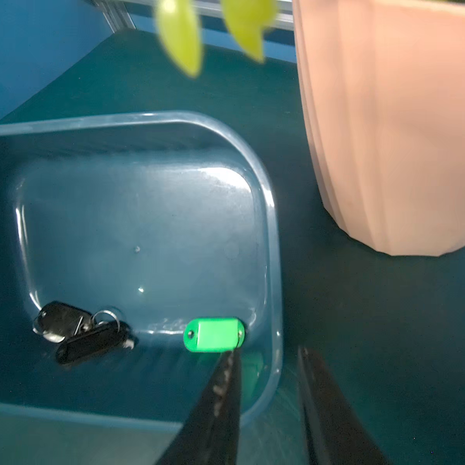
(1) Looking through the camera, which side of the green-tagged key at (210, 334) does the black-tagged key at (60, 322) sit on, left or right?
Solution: left
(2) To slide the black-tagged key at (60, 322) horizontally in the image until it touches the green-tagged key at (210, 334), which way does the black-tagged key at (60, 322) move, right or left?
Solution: right
